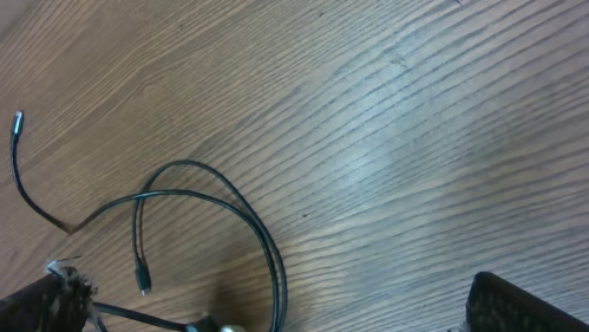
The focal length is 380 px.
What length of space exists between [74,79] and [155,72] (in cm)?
11.8

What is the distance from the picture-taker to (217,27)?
36.1 centimetres

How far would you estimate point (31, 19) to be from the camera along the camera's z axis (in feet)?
1.468

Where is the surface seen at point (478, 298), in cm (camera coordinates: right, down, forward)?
(4.4, 3.2, 9.4)

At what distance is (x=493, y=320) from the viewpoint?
3.46 inches

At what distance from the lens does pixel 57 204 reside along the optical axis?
0.466m

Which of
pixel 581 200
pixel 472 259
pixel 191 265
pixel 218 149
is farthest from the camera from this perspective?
pixel 191 265

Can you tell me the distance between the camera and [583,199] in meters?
0.276

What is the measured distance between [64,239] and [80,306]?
44.9cm

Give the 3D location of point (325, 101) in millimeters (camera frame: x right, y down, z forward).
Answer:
(26, -57, 333)

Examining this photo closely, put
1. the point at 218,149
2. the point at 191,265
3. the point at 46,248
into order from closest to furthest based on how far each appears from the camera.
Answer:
the point at 218,149
the point at 191,265
the point at 46,248

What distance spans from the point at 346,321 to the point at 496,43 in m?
0.261

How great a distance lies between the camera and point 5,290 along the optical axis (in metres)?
0.520

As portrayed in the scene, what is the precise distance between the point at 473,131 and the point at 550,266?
0.370 ft

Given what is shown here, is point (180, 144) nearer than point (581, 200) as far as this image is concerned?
No

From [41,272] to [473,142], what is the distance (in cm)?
52.6

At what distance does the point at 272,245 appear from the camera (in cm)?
36.7

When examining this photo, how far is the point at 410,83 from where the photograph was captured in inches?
12.09

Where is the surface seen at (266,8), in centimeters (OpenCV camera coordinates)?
(-2.6, -14.3, 34.2)

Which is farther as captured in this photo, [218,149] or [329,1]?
[218,149]

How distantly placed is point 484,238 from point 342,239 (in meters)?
0.112

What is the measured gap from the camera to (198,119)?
380mm

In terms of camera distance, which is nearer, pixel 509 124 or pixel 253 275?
pixel 509 124
